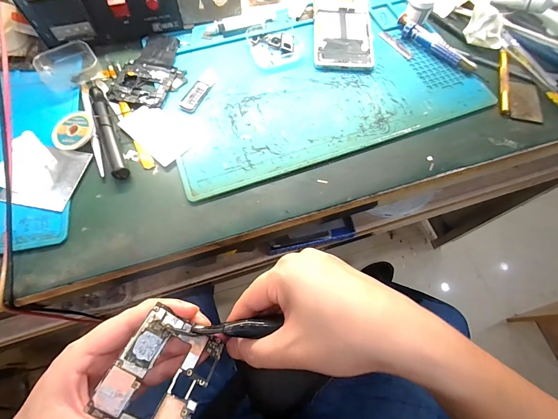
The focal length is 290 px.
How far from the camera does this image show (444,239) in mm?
1041

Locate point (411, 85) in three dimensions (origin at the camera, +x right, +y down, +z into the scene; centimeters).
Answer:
(16.4, -15.3, 36.4)

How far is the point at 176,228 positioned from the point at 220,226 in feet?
0.14

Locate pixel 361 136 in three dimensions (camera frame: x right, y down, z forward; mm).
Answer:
(93, -82, 328)

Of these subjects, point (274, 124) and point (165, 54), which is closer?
point (274, 124)

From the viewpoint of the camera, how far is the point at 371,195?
0.30 m

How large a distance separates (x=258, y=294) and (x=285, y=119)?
21.1 centimetres

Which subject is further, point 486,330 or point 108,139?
point 486,330

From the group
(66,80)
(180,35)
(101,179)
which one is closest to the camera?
(101,179)

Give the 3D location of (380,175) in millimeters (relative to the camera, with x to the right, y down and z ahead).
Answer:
(108, -36, 312)

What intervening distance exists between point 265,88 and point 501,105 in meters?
0.28

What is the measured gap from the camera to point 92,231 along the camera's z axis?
276mm

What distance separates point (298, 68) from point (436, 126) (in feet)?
0.59

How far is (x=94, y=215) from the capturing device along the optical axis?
0.28 metres

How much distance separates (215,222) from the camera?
0.929ft

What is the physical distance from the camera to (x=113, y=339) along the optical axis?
0.19 meters

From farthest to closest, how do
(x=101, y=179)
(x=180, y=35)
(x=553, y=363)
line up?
(x=553, y=363)
(x=180, y=35)
(x=101, y=179)

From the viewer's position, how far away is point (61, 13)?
1.064 feet

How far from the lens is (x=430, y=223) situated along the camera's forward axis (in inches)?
45.06

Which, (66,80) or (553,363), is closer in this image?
(66,80)

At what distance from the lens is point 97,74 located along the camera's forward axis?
13.70 inches

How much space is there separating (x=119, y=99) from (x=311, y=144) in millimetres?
227

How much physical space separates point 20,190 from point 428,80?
0.47 meters
